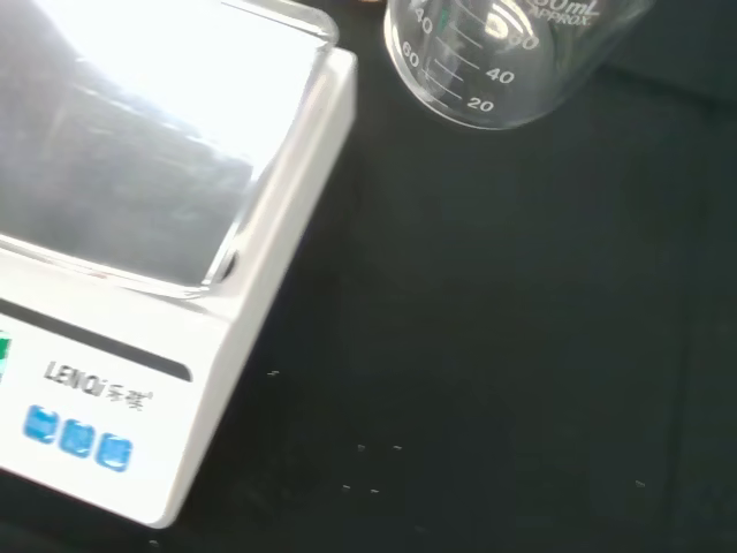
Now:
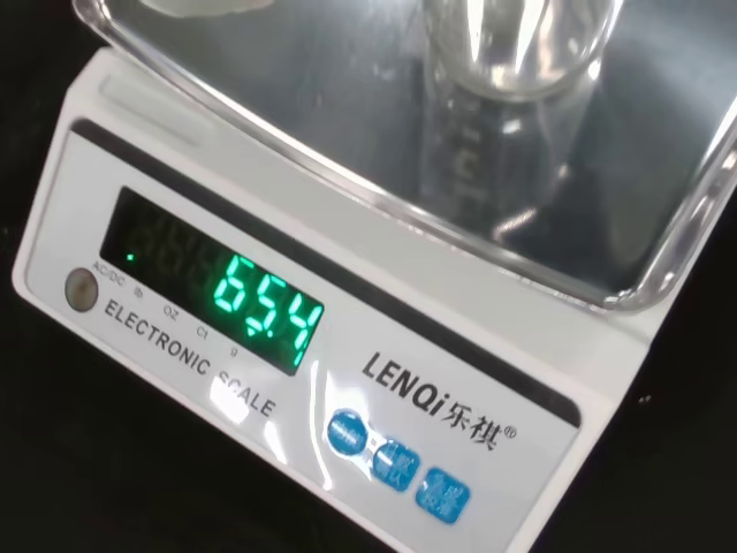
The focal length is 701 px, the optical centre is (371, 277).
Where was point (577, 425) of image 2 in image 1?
[190, 380]
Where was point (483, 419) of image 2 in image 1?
[131, 391]
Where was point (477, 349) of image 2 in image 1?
[119, 344]
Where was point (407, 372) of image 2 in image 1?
[75, 370]
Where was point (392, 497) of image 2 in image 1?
[78, 462]
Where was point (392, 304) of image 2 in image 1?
[57, 325]
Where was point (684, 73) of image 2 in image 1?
[226, 152]
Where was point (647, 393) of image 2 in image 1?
[275, 369]
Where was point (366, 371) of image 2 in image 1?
[47, 376]
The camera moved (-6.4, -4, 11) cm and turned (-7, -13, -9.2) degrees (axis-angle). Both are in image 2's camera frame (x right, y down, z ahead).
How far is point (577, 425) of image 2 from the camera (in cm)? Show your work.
In image 1: (190, 380)
Lens distortion: small
Without the rotation = (190, 380) rotated by (7, 13, 9.2) degrees = (347, 275)
Shift in x = 347 − 577 = -230 px
Pixels from centre = 347 − 371 = -24 px
Depth = (focal length × move right − pixels from centre × move ahead) ÷ shift = (701 × (-6.4) − (-24) × 11) ÷ (-230) = (-4486.4 − (-264)) ÷ (-230) = -4222.4 ÷ (-230) = 18.4 cm
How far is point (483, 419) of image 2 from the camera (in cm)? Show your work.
In image 1: (131, 391)
Lens distortion: small
Without the rotation = (131, 391) rotated by (7, 13, 9.2) degrees = (292, 276)
Shift in x = 292 − 483 = -191 px
Pixels from centre = 292 − 371 = -79 px
Depth = (focal length × move right − pixels from centre × move ahead) ÷ shift = (701 × (-6.4) − (-79) × 11) ÷ (-191) = (-4486.4 − (-869)) ÷ (-191) = -3617.4 ÷ (-191) = 18.9 cm
